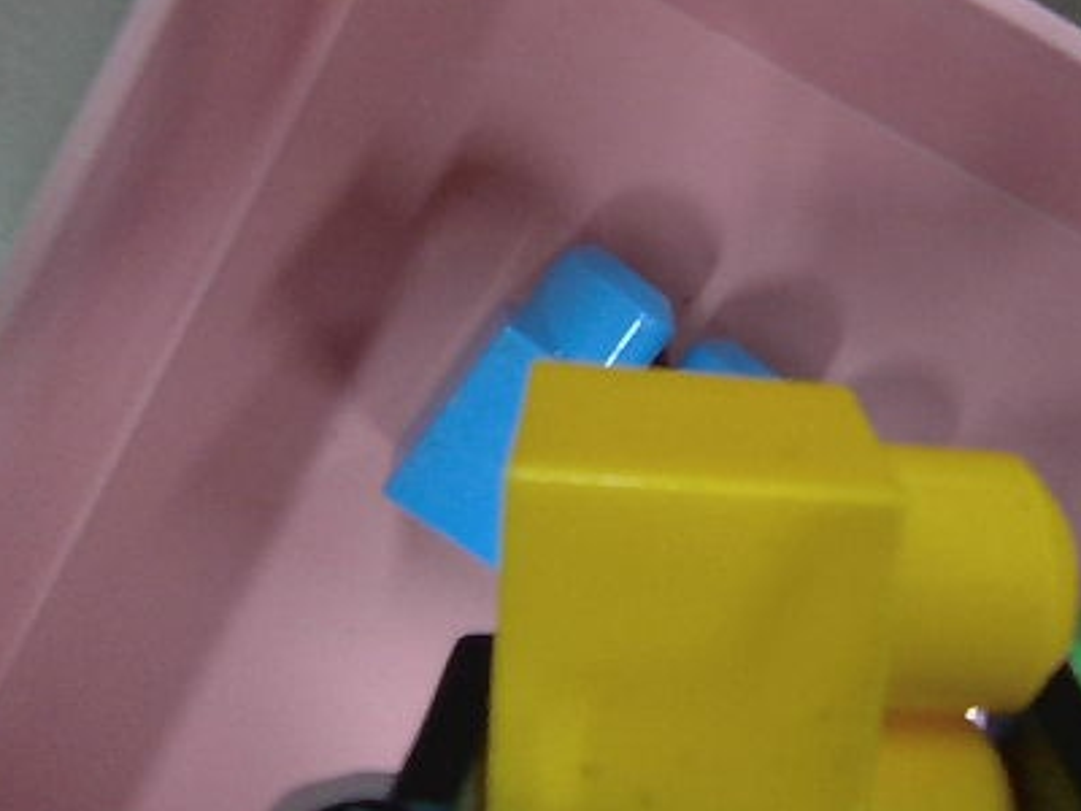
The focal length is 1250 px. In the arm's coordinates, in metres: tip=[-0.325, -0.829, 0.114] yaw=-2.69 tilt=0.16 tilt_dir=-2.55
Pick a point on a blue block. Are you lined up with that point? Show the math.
Blue block: pixel (593, 312)
Going straight down, the gripper lands at: (766, 684)
Gap right in the image ≈ -0.014 m
Gap up in the image ≈ 0.038 m
Image right, in the arm's axes = (cos(yaw), sin(yaw)) = (cos(-2.69), sin(-2.69)) = (-0.900, -0.436)
Image up, in the arm's axes = (-sin(yaw), cos(yaw)) = (0.436, -0.900)
Move = gap right * image right + gap up * image up = -0.014 * (-0.900, -0.436) + 0.038 * (0.436, -0.900) = (0.029, -0.028) m
Goal = tip + move = (-0.325, -0.829) + (0.029, -0.028) = (-0.296, -0.857) m
Length of the move = sqrt(0.029^2 + (-0.028)^2) = 0.040 m
Lined up (within 0.02 m)? 0.040 >= 0.02, so no
